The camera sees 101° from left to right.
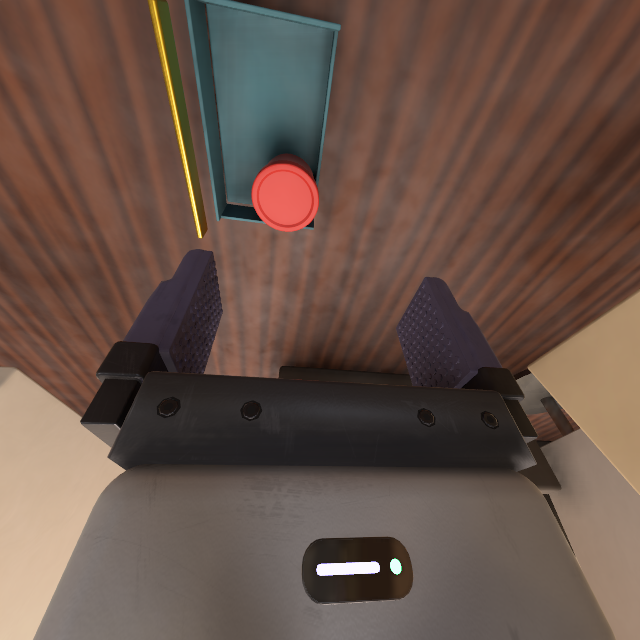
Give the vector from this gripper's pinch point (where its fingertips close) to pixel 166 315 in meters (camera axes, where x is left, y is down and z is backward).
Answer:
(0.047, 0.011, 0.048)

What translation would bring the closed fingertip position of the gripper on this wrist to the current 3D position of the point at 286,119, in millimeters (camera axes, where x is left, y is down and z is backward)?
(31, -176, -116)

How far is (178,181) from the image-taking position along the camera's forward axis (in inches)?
11.56

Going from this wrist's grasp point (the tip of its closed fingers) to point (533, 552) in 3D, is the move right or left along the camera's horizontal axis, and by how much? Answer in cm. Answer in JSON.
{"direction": "right", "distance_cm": 4.1}

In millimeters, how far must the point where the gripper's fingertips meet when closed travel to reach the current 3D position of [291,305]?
306

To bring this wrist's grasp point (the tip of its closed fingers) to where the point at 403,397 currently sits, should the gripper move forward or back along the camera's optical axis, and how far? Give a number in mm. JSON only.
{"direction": "back", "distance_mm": 62}

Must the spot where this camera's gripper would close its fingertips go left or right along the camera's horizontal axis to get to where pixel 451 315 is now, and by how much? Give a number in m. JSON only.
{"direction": "right", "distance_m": 0.054}

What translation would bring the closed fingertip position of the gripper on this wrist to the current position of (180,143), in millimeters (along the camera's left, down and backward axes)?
(95, -108, -49)

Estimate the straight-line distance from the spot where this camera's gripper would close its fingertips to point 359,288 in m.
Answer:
0.287

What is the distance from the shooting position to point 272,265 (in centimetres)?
37.6

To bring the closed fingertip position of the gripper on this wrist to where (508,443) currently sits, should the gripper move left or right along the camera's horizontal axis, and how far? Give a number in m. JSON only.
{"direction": "right", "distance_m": 0.047}

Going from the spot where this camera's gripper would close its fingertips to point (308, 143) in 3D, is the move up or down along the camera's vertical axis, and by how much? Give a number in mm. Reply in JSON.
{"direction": "up", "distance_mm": 163}

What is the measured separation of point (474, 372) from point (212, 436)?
8.2cm

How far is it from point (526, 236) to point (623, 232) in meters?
0.125

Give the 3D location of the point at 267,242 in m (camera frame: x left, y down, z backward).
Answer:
(0.070, -0.103, -0.350)

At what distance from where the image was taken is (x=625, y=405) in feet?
0.654

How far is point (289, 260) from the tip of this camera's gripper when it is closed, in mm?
253

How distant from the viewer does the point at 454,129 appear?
0.261m

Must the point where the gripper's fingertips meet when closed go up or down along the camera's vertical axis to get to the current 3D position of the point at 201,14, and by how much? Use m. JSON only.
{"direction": "up", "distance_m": 0.202}

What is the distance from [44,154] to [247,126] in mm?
219
